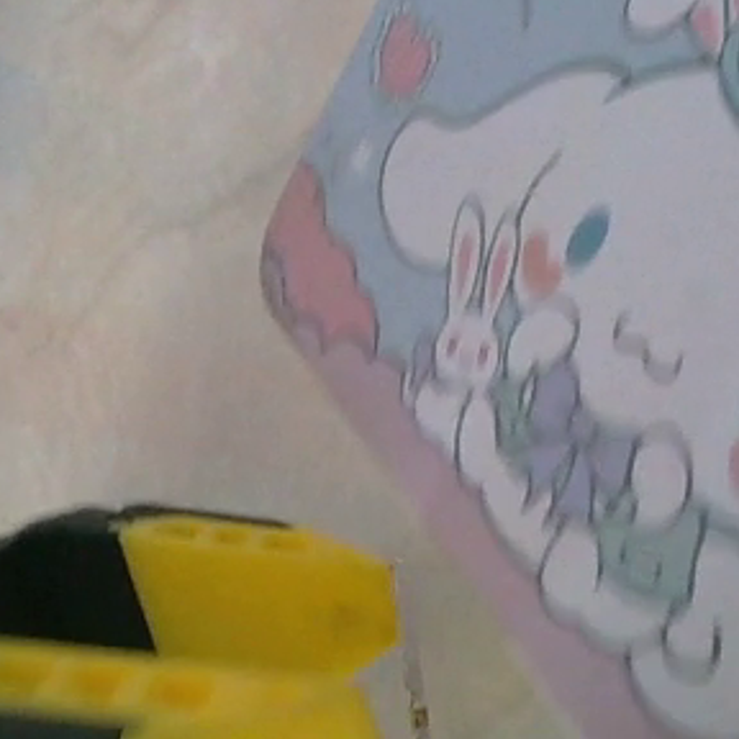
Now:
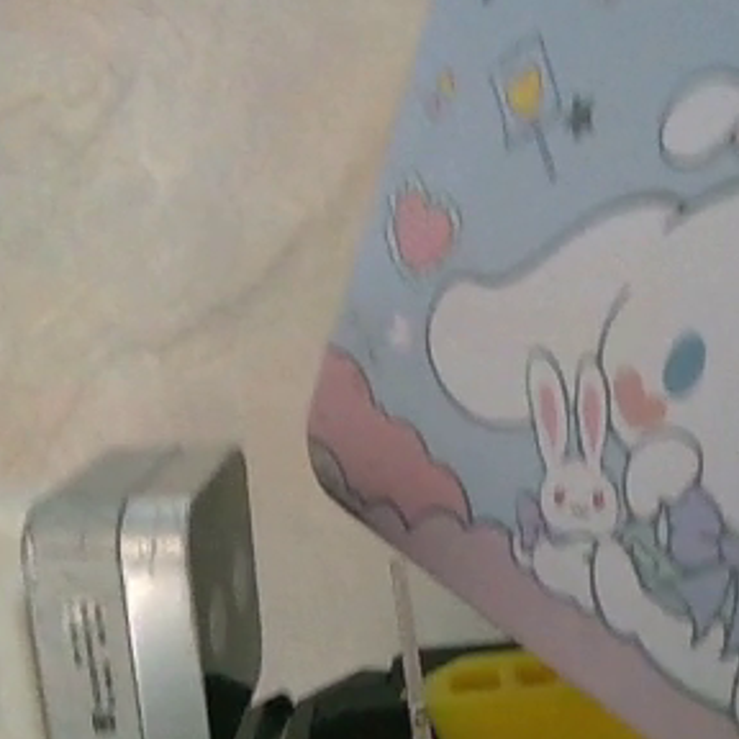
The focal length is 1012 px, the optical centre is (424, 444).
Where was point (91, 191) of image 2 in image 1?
[140, 81]
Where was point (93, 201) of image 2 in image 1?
[141, 90]
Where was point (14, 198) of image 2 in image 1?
[65, 98]
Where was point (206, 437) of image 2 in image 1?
[226, 306]
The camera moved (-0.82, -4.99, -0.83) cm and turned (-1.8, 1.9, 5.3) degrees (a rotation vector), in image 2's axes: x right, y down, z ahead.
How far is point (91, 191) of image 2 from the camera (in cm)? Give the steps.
In image 1: (140, 81)
Lens distortion: small
Corrected for the turn = (140, 81) rotated by (1.8, -1.9, -5.3) degrees = (65, 71)
Shift in y = 71 - 191 = -120 px
Pixels from centre = 71 - 444 = -373 px
Depth = (focal length × move down - pixels from centre × move ahead) / shift = (1012 × (-4.99) - (-373) × (-0.83)) / (-120) = (-5049.88 - 309.59) / (-120) = -5359.47 / (-120) = 44.7 cm
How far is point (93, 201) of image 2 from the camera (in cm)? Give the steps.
In image 1: (141, 90)
Lens distortion: small
Corrected for the turn = (141, 90) rotated by (1.8, -1.9, -5.3) degrees = (67, 80)
Shift in y = 80 - 201 = -121 px
Pixels from centre = 80 - 444 = -364 px
Depth = (focal length × move down - pixels from centre × move ahead) / shift = (1012 × (-4.99) - (-364) × (-0.83)) / (-121) = (-5049.88 - 302.12) / (-121) = -5352 / (-121) = 44.2 cm
